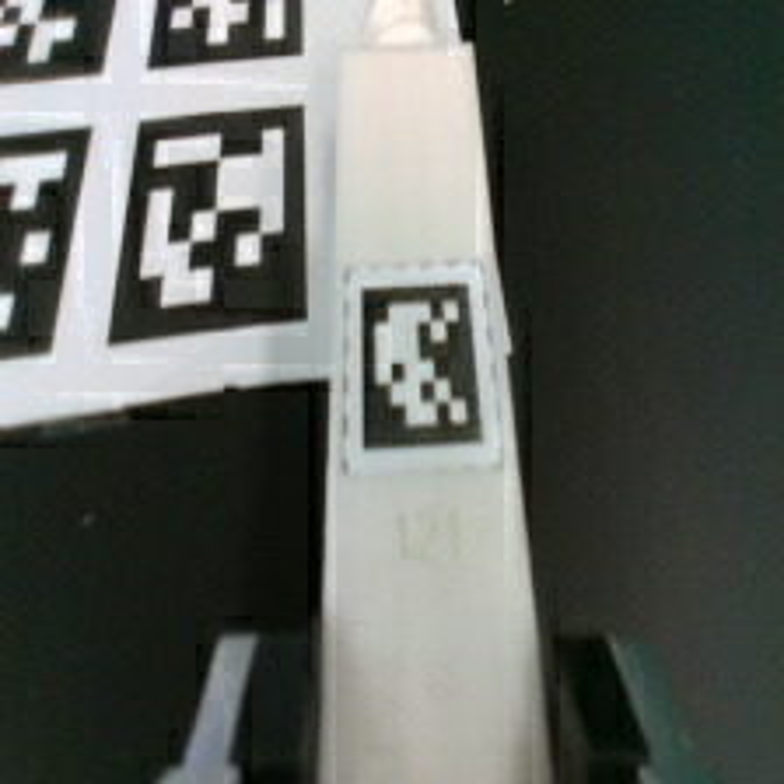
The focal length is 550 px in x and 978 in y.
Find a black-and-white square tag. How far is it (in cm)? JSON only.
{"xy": [215, 204], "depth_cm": 15.5}
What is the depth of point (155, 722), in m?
0.109
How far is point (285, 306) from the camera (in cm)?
14.3
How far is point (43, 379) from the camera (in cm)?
13.6
